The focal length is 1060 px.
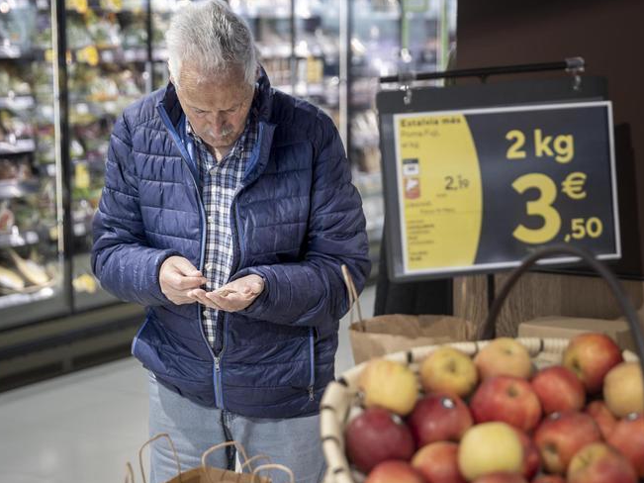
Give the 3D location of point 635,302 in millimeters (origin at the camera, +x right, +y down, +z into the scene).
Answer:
(666, 129, 2252)

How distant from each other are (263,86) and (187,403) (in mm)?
731

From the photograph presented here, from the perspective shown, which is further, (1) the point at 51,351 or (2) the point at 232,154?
(1) the point at 51,351

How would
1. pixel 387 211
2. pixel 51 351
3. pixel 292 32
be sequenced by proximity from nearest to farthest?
pixel 387 211 → pixel 51 351 → pixel 292 32

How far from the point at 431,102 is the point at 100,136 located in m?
4.70

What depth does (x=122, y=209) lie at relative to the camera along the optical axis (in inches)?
95.8

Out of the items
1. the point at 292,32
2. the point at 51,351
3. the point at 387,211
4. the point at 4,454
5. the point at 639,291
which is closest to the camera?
the point at 387,211

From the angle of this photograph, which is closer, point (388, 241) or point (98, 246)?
point (388, 241)

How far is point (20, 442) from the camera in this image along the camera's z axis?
4597mm

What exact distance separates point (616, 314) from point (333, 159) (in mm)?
702

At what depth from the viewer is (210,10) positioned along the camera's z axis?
84.5 inches

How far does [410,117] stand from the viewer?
186 centimetres

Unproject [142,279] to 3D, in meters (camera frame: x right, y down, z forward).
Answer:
(-0.39, 0.08, 2.27)

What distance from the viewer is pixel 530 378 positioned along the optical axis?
1.70m

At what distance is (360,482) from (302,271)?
77cm

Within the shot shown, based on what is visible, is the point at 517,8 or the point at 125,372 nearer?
the point at 517,8

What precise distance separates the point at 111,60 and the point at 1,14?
0.77 meters

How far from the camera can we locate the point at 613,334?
2091 millimetres

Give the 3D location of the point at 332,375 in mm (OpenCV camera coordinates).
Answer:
(25, 309, 2436)

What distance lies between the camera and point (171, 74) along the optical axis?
87.4 inches

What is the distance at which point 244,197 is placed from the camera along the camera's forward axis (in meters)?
2.28

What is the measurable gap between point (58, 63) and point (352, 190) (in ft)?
12.4

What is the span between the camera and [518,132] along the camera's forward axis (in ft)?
6.21
